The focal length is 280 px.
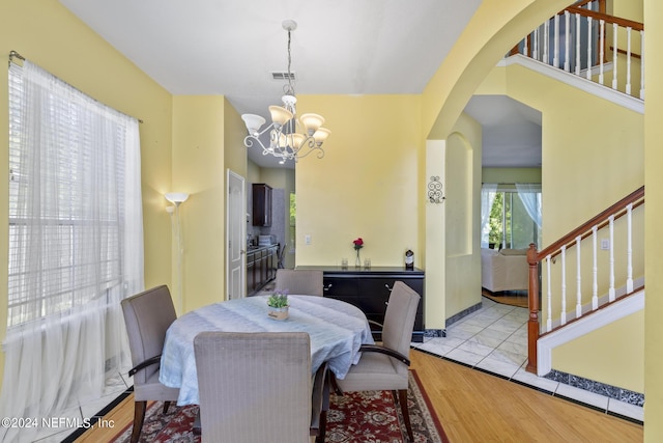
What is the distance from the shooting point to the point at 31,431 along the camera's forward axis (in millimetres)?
1832

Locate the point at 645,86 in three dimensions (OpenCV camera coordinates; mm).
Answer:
(1045, -448, 942)

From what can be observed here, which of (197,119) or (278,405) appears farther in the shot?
(197,119)

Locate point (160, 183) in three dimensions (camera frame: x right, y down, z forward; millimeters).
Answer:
(-2106, -471, 3480)

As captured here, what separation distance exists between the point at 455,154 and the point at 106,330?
4573mm

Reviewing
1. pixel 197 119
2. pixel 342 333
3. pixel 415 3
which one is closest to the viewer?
pixel 342 333

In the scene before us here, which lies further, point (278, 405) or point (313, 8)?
point (313, 8)

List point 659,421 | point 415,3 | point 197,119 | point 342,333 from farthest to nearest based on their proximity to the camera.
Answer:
point 197,119, point 415,3, point 342,333, point 659,421

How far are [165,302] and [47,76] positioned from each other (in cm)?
181

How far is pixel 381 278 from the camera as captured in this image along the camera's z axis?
332 cm

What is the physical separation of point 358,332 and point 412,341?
1915mm

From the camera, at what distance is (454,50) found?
8.68 ft

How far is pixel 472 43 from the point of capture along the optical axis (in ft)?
7.57

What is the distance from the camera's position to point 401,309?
1884 mm

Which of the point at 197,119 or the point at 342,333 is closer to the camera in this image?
the point at 342,333

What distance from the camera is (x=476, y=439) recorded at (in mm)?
1860

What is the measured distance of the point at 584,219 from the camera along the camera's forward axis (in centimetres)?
305

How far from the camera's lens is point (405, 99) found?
3699 mm

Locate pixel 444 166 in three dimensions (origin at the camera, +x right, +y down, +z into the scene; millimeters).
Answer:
(1399, -677, 3494)

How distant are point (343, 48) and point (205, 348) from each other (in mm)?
2723

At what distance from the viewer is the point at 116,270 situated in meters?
2.66

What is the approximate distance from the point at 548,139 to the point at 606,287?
1.67m

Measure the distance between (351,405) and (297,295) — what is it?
0.99 metres
